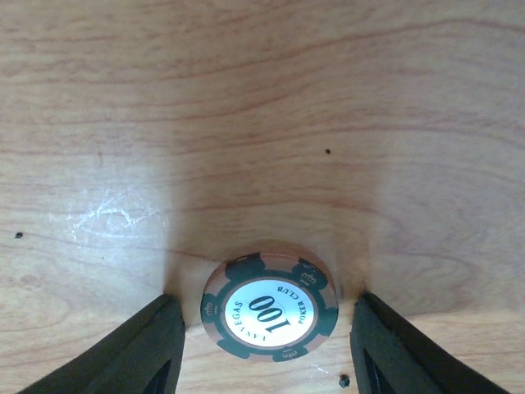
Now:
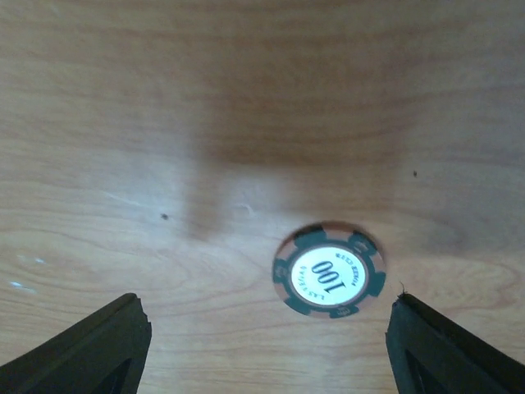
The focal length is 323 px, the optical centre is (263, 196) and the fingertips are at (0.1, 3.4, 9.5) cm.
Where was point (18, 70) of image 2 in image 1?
out of view
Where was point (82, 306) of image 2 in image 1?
out of view
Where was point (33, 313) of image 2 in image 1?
out of view
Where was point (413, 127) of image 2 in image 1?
[316, 86]
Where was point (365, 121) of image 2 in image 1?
[252, 83]
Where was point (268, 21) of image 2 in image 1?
out of view
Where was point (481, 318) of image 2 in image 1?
[437, 325]
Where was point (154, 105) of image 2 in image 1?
out of view
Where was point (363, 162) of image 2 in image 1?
[261, 140]
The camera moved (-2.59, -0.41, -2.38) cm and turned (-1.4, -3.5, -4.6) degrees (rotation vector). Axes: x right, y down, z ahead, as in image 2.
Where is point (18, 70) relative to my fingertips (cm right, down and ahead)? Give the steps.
Same point in image 1: out of view, so can't triangulate
Estimated depth ≈ 9.6 cm
Right of the camera = (x - centre x) * depth / focal length = (18 - 263) * 9.6 / 323 = -7.3 cm
Down from the camera = (y - centre y) * depth / focal length = (70 - 196) * 9.6 / 323 = -3.7 cm
Offset = (right, down, depth) - fingertips = (-7.3, -3.7, 9.6) - (0.1, 3.4, 9.5) = (-7.4, -7.1, 0.1) cm
Would closing now pinch that exact spot? no
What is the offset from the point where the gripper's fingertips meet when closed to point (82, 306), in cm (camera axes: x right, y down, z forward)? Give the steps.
Same point in image 1: out of view, so can't triangulate
Estimated depth ≈ 13.6 cm
Right of the camera = (x - centre x) * depth / focal length = (82 - 263) * 13.6 / 323 = -7.6 cm
Down from the camera = (y - centre y) * depth / focal length = (306 - 196) * 13.6 / 323 = 4.6 cm
Offset = (right, down, depth) - fingertips = (-7.6, 4.6, 13.6) - (0.1, 3.4, 9.5) = (-7.7, 1.2, 4.1) cm
Would closing now pinch that exact spot? no
